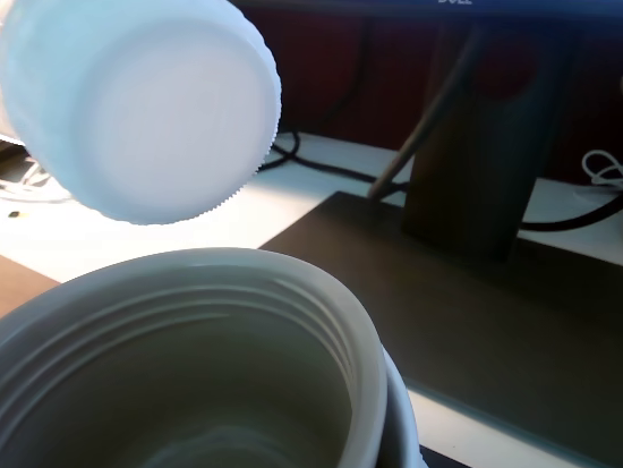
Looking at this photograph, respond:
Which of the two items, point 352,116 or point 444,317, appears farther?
point 352,116

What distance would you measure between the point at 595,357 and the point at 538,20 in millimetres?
158

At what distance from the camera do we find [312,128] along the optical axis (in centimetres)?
50.9

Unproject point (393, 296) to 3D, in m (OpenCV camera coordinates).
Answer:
(0.047, 0.036, 0.217)

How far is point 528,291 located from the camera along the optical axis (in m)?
0.22

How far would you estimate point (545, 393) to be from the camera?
16.4 cm

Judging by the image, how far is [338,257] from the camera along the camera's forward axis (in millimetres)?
248

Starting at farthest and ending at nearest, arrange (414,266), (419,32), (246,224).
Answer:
(419,32) → (246,224) → (414,266)

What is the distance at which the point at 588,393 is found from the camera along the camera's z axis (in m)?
0.16

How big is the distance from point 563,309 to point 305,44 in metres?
0.40

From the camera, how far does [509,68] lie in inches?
7.93

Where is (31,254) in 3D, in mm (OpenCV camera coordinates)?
(-180, 13, 247)

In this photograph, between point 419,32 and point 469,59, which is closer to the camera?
point 469,59

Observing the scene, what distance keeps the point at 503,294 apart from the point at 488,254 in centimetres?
3.5

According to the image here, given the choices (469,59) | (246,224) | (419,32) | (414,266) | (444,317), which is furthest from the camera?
(419,32)

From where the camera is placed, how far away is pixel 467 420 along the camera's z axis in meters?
0.15

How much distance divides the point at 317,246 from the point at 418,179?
0.08 meters

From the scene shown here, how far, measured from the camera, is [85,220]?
28.9 centimetres

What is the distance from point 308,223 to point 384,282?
0.08 m

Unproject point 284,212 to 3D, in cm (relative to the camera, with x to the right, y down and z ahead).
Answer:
(-2.2, -1.8, 31.2)

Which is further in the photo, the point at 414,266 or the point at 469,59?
the point at 414,266

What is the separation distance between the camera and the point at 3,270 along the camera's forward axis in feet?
0.75

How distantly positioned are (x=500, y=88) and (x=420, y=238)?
0.11 m
